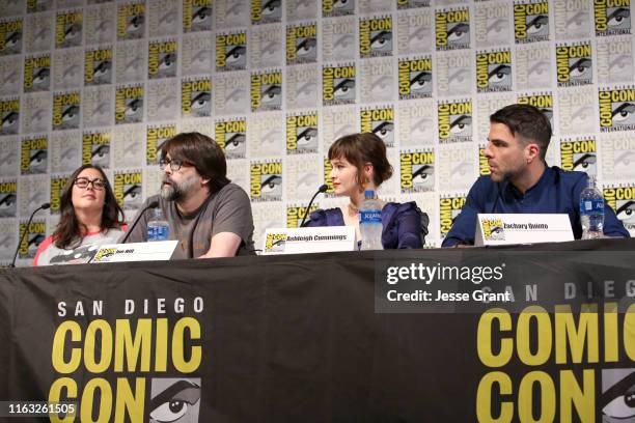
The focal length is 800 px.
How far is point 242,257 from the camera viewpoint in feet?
7.28

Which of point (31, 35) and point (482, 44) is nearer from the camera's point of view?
point (482, 44)

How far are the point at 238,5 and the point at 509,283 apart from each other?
3479 mm

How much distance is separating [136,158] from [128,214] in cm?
36

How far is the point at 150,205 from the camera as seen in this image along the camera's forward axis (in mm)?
3193

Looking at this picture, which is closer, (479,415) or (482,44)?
(479,415)

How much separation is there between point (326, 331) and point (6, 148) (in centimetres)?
392

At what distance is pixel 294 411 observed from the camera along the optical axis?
208cm

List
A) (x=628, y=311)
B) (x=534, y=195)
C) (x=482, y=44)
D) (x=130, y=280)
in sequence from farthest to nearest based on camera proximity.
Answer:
(x=482, y=44) → (x=534, y=195) → (x=130, y=280) → (x=628, y=311)

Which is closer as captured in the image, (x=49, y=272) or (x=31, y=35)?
(x=49, y=272)

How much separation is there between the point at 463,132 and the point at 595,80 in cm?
75

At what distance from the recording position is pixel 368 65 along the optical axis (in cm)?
469

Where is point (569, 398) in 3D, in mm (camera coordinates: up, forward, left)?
(-445, 1910, -598)

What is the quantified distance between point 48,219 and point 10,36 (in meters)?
1.32

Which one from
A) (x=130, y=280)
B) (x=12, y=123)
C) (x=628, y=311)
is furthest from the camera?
(x=12, y=123)

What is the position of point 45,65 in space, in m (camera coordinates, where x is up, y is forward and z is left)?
(0.97, 5.35, 1.81)

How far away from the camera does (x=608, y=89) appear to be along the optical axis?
14.1ft

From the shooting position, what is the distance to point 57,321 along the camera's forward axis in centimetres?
239

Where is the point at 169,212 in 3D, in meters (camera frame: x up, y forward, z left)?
(0.00, 3.16, 0.58)

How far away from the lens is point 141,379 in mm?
2244

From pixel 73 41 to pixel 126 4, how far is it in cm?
44

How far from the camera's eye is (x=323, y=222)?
3.34 metres

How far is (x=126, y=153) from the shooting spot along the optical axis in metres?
5.07
